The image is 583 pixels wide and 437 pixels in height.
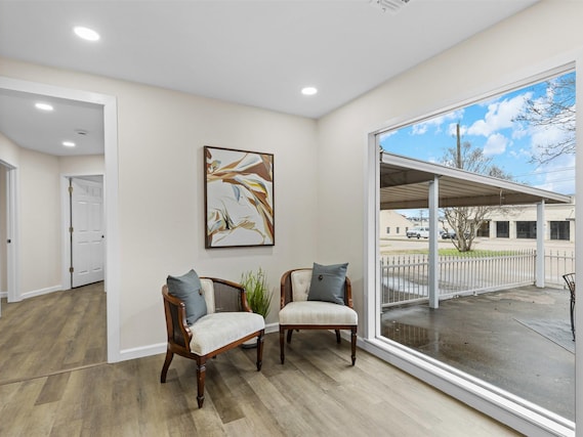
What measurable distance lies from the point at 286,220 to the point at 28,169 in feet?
15.2

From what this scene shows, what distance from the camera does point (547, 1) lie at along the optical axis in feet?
5.97

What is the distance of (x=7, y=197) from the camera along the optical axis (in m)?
4.83

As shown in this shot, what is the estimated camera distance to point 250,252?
3.48 m

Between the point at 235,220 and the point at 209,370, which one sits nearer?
the point at 209,370

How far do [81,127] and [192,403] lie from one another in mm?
3687

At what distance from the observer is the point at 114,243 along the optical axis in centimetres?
278

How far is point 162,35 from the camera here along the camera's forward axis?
2.18m

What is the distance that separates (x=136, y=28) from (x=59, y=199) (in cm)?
473

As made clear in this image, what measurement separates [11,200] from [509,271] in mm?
6681

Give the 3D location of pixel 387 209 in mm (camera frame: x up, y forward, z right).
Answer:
(100, 3341, 1042)

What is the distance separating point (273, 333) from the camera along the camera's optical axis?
3575 mm

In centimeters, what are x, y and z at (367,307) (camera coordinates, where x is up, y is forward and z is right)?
(-91, 315, 77)

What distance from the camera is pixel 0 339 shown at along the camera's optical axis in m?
3.25

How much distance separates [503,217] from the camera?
2393mm

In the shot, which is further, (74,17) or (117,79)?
(117,79)

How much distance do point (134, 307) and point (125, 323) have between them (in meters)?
0.16

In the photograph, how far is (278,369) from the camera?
268cm

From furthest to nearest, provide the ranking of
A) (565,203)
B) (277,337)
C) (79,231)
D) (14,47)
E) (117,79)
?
(79,231)
(277,337)
(117,79)
(14,47)
(565,203)

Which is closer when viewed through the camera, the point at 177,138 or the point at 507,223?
the point at 507,223

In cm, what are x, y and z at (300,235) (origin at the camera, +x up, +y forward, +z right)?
(-22, 381, 11)

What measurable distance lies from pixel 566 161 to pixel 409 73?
4.47 ft

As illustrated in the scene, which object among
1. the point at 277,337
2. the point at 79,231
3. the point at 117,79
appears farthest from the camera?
the point at 79,231
